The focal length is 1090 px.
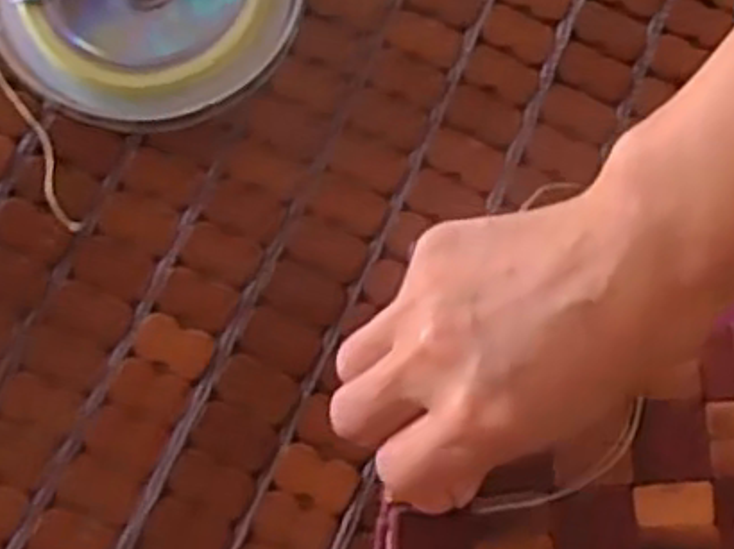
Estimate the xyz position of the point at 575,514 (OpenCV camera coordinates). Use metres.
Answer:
(0.072, 0.082, 0.376)

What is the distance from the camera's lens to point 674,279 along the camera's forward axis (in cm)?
30.2

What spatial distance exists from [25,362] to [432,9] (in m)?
0.20

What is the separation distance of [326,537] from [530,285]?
0.12 m

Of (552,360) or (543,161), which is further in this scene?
(543,161)

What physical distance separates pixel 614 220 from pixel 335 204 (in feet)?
0.41

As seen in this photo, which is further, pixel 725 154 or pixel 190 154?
pixel 190 154

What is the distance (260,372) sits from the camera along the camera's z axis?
1.275 ft

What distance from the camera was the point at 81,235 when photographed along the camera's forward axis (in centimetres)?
39.6

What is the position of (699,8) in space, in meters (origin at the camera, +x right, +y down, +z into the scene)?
(0.131, -0.105, 0.417)

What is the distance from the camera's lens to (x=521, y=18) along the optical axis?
41.7 centimetres

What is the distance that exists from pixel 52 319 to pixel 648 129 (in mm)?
217

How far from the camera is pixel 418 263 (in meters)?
0.34

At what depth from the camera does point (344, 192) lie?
1.323 ft

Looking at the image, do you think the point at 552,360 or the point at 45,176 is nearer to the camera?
the point at 552,360

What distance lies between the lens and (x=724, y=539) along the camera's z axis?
369 mm

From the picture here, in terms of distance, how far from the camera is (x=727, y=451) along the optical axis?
377 millimetres

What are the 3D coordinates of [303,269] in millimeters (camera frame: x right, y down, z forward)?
(-23, -2, 397)

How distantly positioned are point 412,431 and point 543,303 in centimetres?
5.7

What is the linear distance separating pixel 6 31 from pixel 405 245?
16.6 centimetres

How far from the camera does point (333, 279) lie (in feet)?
1.30
